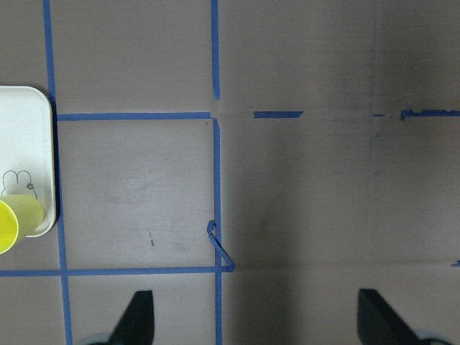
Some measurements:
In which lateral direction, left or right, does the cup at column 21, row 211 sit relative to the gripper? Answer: I'm going with left.
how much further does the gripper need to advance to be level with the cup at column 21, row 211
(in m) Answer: About 0.278 metres.
